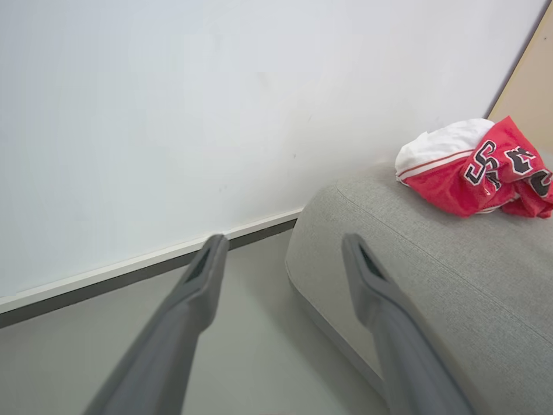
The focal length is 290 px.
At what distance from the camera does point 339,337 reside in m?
0.52

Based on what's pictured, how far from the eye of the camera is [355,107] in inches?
30.49

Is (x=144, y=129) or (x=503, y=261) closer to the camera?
(x=503, y=261)

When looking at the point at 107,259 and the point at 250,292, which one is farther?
the point at 250,292

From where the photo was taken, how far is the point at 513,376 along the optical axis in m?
0.31

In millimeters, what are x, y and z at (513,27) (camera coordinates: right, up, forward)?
(992, 754, 1136)

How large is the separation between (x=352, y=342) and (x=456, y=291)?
0.20 m

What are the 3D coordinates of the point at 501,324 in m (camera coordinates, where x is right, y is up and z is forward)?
(0.256, -0.134, 0.324)

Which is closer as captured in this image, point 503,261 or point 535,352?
point 535,352

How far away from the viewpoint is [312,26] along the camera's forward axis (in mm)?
549

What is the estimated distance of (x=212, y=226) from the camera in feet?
2.25

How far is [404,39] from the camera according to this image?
73.9 cm

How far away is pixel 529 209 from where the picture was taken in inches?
15.95

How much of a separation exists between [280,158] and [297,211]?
21.8 centimetres

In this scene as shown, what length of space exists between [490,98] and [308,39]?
135.6cm

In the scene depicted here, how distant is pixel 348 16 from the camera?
0.59m

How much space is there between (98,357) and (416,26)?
102.6 centimetres

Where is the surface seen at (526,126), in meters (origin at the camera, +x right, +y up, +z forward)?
(1.142, 0.370, 1.272)

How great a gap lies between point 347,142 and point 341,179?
14.64 inches

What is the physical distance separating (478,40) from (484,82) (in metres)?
0.34

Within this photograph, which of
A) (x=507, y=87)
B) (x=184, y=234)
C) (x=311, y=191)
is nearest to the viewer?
(x=184, y=234)

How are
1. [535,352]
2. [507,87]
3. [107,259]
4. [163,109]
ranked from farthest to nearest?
1. [507,87]
2. [107,259]
3. [163,109]
4. [535,352]

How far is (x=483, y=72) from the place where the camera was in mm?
1184
